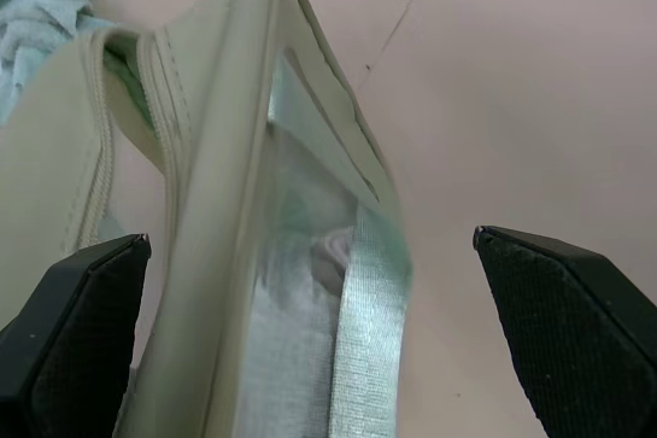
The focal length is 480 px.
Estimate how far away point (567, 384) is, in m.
0.07
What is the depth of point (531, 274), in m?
0.08
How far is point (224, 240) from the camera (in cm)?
9.6
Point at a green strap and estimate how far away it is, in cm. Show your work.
Pixel: (368, 342)
Edges: (334, 355), (399, 359)
Apparent size = sqrt((399 - 334)^2 + (359 - 355)^2) = 65 px
True size: about 2.6 cm
Depth = focal length * true size / apparent size = 480 * 2.6 / 65 = 19.2 cm
